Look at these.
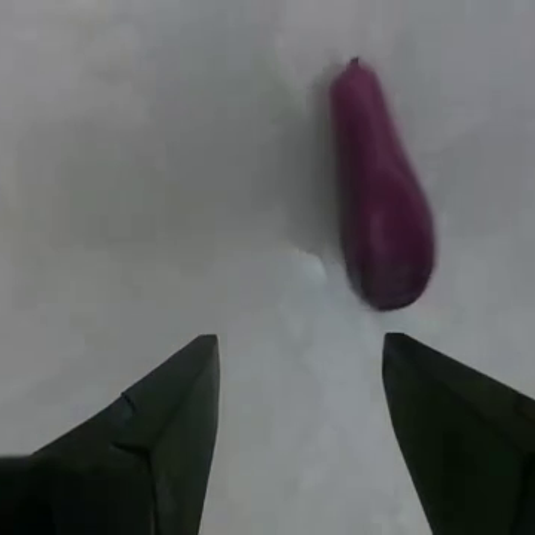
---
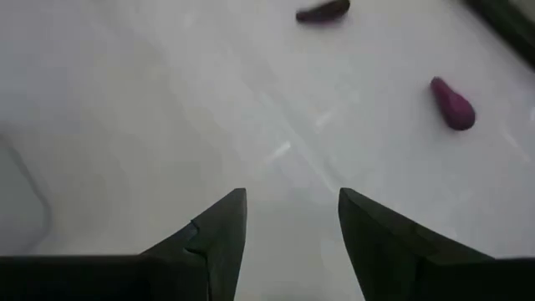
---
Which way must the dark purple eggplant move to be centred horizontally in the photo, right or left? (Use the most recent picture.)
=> Left.
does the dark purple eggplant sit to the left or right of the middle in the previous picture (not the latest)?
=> Right.
